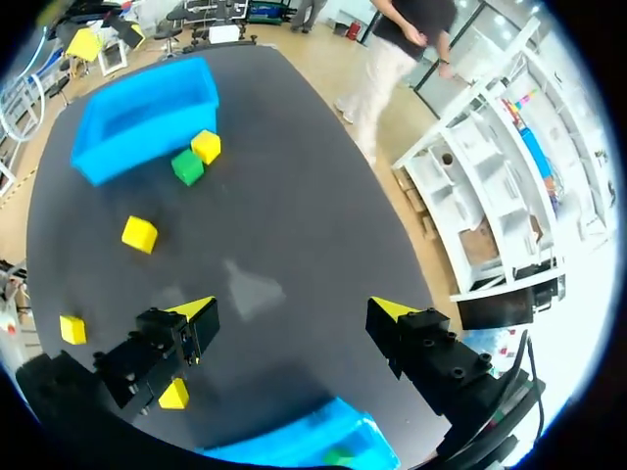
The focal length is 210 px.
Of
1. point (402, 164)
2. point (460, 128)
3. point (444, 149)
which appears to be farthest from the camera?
point (402, 164)

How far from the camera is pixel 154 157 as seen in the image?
0.232 m

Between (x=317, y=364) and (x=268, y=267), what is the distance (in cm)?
13.1

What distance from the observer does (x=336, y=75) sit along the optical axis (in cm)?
163.2

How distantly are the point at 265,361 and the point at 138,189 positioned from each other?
27.4 centimetres

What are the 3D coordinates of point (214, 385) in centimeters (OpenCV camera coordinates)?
(-9.8, 17.6, 16.8)

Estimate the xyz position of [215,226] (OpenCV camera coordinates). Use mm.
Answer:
(-102, -2, 230)

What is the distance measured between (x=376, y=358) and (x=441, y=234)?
1.291 metres

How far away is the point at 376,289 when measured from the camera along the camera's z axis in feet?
0.830

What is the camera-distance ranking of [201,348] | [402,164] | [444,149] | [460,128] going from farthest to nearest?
1. [402,164]
2. [444,149]
3. [460,128]
4. [201,348]

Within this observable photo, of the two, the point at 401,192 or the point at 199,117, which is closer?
the point at 199,117

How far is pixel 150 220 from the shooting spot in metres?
0.210

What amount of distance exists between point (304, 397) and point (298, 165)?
30.6 cm

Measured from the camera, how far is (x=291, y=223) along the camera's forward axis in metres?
0.253

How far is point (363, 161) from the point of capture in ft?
1.046

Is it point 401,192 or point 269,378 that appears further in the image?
point 401,192

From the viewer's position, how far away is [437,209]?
1188 mm

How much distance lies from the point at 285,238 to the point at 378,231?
13.4 centimetres

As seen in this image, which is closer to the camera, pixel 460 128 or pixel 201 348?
pixel 201 348

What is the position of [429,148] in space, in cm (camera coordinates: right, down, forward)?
(84.7, -53.3, 110.5)

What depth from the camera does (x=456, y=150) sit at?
0.916 metres

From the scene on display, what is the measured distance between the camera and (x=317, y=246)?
9.94 inches

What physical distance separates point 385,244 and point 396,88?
2.560 m
